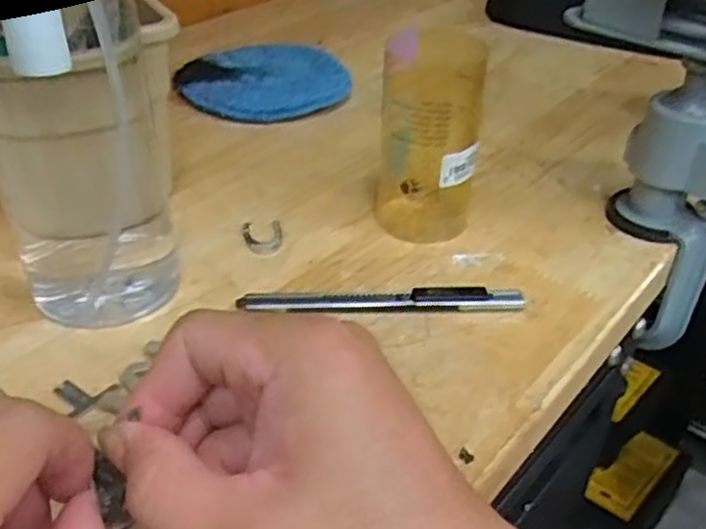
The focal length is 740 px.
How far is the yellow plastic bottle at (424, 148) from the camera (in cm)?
39.0
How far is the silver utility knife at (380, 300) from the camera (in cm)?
35.4
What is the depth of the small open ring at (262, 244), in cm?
39.5
